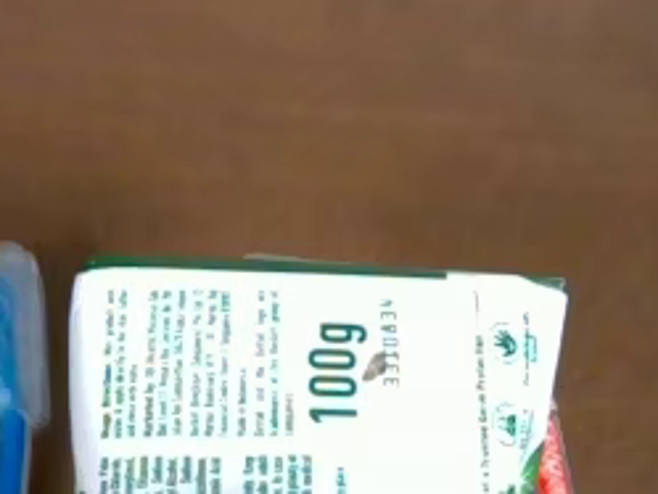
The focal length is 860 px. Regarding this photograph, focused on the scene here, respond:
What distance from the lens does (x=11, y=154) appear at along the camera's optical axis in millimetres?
202

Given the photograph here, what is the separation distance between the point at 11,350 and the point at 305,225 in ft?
0.236

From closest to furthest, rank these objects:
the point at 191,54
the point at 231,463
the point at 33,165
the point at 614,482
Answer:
the point at 231,463, the point at 614,482, the point at 33,165, the point at 191,54

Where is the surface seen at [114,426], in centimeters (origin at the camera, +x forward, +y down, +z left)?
(8.7, 1.9, 2.2)

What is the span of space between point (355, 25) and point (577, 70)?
0.060 m

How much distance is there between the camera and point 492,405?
0.091m

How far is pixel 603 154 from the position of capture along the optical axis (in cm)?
22.2

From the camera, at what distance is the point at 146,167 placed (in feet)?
0.671

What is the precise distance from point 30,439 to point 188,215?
62mm

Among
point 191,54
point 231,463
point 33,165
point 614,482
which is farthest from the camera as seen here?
point 191,54

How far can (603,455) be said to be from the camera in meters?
0.182

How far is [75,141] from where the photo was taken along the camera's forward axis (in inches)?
8.10

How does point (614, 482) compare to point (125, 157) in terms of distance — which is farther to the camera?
point (125, 157)

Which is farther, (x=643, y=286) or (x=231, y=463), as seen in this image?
(x=643, y=286)

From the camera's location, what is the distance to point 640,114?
0.230m

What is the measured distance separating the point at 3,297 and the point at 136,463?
93 millimetres

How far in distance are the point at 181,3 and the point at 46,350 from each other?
0.104m

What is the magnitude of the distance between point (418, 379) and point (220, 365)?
2.1cm

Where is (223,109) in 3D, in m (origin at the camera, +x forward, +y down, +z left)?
(0.215, -0.033, 0.026)

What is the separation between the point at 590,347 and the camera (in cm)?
19.4

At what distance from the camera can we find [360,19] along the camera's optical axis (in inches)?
9.25

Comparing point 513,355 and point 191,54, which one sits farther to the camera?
point 191,54

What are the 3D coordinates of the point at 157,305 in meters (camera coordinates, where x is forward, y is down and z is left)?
(0.090, 0.006, 0.018)
